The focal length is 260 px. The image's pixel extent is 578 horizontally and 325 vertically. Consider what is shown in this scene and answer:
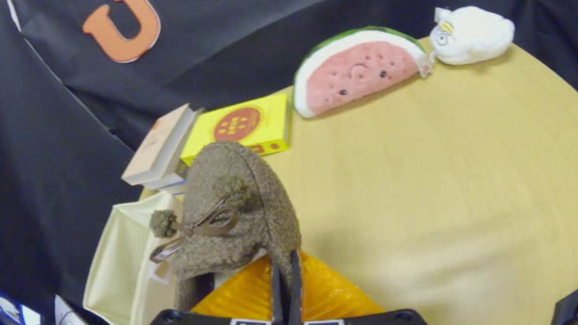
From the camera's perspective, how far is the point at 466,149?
1.017 ft

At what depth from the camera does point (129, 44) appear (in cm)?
68.0

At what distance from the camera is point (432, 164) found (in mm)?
330

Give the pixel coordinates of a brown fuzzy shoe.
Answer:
(247, 207)

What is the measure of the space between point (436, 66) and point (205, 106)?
30.11 inches

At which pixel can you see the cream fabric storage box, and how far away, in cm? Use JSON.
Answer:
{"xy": [126, 266], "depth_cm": 37.2}

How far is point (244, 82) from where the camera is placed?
31.45 inches

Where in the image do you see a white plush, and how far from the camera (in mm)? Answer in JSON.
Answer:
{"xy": [470, 35], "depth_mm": 334}

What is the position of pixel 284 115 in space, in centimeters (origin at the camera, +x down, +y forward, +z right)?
(-11.8, 54.6, -1.1)

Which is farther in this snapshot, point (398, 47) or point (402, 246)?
point (398, 47)

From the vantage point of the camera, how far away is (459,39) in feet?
1.158

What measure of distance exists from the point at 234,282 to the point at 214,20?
787 millimetres

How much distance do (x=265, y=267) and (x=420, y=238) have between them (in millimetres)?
226

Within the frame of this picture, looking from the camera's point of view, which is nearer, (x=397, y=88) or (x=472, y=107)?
(x=472, y=107)

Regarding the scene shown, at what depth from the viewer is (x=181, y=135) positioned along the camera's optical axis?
0.623 m

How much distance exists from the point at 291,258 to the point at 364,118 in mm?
411

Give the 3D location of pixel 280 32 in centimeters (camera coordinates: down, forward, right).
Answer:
(-43.8, 65.9, -2.9)

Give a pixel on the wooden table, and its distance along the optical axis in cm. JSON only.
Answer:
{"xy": [464, 199], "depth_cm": 26.6}

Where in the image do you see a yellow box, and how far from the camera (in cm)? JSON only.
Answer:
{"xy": [242, 126], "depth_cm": 56.6}

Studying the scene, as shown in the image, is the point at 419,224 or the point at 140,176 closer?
the point at 419,224

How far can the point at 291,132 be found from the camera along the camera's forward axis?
1.876 ft

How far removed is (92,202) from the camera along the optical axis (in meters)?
0.845

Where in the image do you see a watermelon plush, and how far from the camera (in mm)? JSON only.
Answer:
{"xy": [357, 69], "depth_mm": 442}
